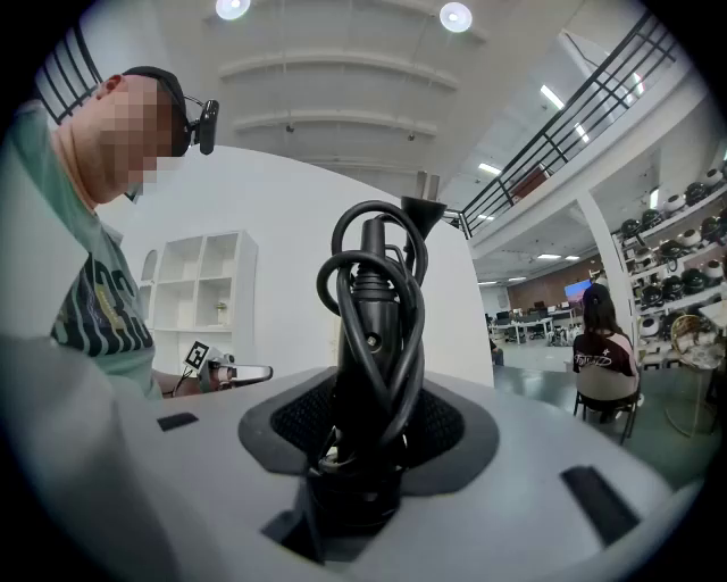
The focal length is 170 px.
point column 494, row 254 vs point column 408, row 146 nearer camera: Point column 494, row 254
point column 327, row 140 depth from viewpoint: 12 ft
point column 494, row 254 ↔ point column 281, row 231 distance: 14 ft
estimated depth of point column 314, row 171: 5 ft
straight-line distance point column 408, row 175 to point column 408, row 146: 3 ft
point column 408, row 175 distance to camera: 16 ft
